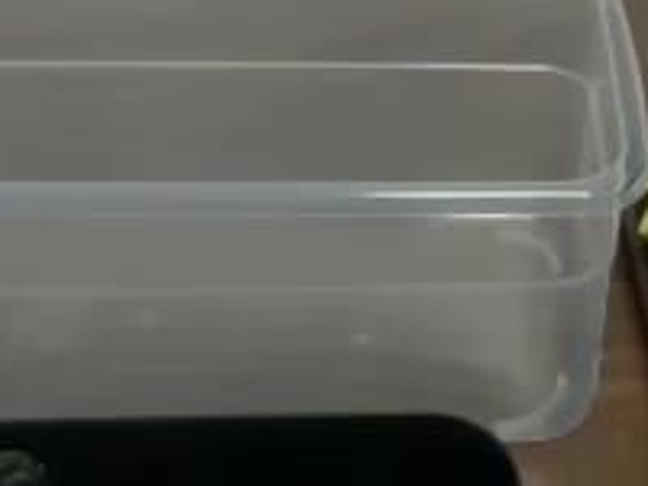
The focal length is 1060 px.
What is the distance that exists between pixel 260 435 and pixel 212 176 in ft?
0.495

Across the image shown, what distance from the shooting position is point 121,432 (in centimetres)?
28.1

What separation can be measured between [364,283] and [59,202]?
74 mm

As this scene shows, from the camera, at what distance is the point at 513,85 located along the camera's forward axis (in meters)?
0.366

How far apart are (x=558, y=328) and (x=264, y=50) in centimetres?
15.6

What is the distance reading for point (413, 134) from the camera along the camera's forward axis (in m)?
0.383

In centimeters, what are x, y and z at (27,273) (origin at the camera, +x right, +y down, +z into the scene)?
(-7.2, 0.7, 28.8)

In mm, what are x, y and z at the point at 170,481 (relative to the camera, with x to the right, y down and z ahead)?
(-37, 59, 287)

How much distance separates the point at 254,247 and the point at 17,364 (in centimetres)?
8.5

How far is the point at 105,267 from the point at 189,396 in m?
0.055

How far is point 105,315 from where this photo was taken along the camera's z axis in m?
0.297

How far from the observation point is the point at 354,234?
0.264m

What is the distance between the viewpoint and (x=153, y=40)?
0.384 m

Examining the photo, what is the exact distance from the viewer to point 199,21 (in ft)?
1.239

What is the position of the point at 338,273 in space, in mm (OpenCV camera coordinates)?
(5, 7, 273)

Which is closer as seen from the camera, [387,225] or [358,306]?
[387,225]

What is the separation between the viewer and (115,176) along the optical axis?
41.3cm

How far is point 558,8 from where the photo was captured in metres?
0.344
